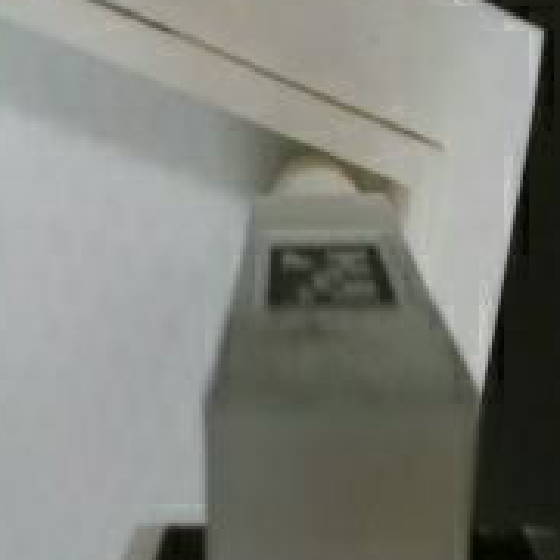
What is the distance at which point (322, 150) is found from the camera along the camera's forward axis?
12.8 cm

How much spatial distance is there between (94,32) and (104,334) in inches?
2.25

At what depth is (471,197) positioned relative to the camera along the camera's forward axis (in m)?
0.121

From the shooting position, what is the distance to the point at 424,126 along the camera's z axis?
11.9cm

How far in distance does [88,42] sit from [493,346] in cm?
12.6

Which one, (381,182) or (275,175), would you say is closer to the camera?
(381,182)

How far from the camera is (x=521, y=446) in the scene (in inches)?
6.25

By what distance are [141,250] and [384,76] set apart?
3.09 inches

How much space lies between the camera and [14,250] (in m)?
0.153

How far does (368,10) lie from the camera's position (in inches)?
4.58

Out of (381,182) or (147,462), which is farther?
(147,462)

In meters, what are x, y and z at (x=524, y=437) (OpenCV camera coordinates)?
(0.081, 0.029, 0.158)

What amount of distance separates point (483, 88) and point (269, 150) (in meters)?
0.061

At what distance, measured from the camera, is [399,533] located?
0.067 meters

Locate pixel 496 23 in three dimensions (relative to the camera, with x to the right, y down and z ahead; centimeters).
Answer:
(5.2, -3.5, 11.6)

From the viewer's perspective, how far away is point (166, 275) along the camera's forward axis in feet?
0.502

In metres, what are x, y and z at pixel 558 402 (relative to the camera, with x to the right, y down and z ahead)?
(0.092, 0.023, 0.157)

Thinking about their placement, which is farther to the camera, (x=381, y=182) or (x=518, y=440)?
(x=518, y=440)

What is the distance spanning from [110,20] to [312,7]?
4.7cm

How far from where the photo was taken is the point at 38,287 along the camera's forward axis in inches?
6.07

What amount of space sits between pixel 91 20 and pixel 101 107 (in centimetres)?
3.0
